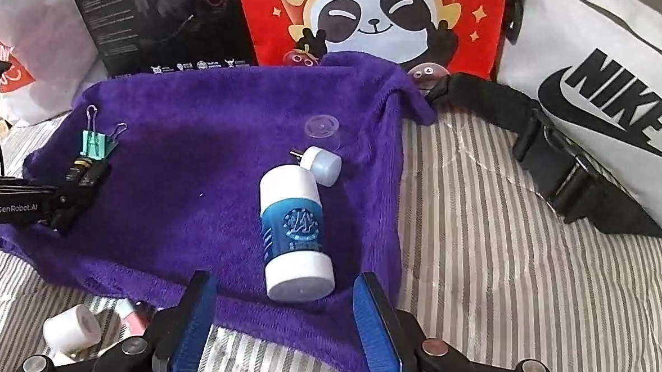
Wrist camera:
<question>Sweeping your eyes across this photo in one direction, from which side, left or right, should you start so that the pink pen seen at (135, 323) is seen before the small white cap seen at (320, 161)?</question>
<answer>Left</answer>
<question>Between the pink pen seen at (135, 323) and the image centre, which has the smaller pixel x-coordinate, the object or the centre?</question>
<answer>The object</answer>
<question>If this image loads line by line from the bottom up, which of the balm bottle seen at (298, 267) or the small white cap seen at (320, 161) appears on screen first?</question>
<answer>The balm bottle</answer>
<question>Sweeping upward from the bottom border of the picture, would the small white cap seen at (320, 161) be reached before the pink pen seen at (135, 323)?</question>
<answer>No</answer>
